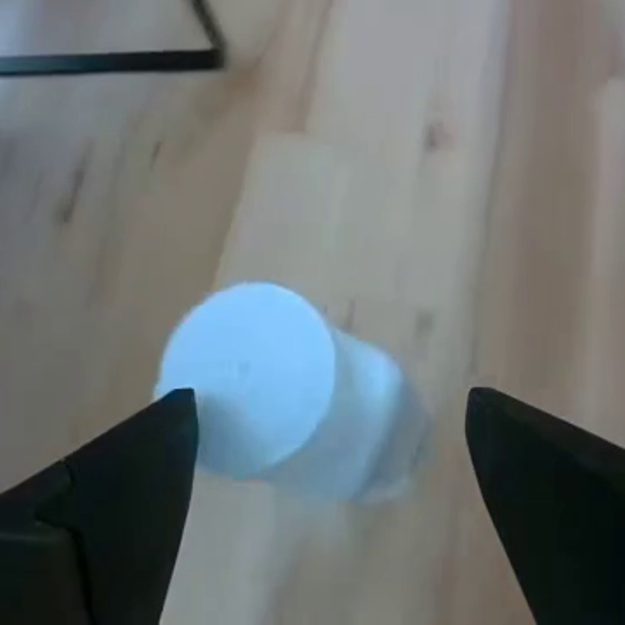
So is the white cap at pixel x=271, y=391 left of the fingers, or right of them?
Left!
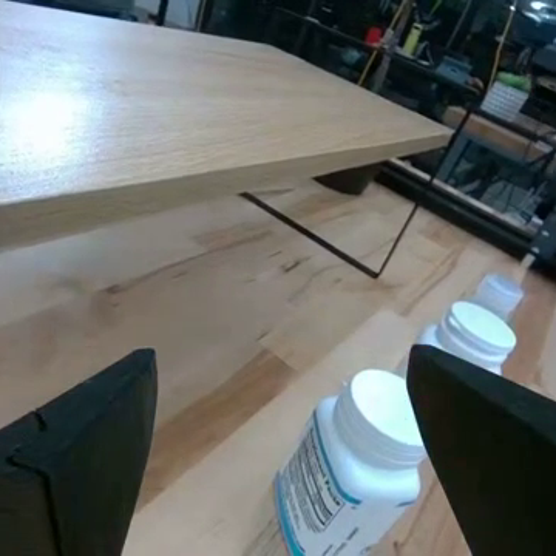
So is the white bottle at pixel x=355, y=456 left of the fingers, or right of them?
Right!
